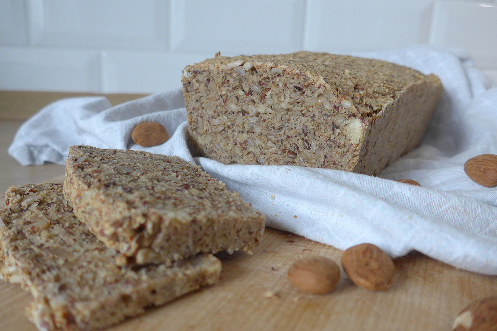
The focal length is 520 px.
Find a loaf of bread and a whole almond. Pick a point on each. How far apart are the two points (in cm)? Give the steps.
Loaf of bread: pixel (307, 109), depth ≈ 25.6 cm
Whole almond: pixel (368, 267), depth ≈ 20.5 cm
Offset across the image ≈ 7.0 cm
Depth offset = 25.6 − 20.5 = 5.1 cm
Total distance = √(offset across the image² + depth offset²) = √(7.0² + 5.1²) = 8.7 cm
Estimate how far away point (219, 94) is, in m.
0.28
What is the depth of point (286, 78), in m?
0.26
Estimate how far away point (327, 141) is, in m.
0.26
